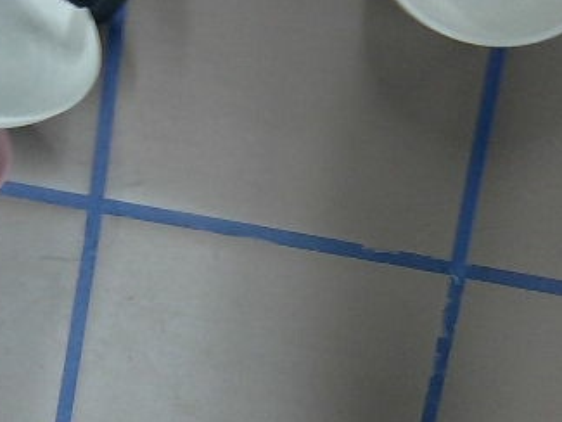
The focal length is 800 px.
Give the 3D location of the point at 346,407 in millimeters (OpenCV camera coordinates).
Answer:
(44, 133, 542)

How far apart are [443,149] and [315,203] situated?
0.295 ft

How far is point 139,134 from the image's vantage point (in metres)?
0.52

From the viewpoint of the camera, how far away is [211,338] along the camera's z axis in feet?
1.75

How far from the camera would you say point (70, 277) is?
526mm

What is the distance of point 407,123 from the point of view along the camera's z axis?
531mm

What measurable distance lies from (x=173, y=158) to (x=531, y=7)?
0.24 meters

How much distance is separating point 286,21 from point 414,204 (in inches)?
5.71

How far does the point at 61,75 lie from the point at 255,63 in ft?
0.42

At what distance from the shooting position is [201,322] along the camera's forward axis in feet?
1.75

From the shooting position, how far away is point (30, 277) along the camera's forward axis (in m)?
0.52

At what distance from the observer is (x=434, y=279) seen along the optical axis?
0.54 metres

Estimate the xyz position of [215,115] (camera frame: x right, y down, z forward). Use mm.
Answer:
(-43, -62, 524)

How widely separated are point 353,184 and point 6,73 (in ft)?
0.75

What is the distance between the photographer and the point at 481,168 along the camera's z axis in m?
0.54

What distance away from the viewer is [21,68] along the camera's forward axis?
1.495 feet

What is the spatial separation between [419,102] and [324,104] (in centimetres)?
6.1

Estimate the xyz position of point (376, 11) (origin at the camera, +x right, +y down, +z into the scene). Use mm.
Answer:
(60, -127, 525)
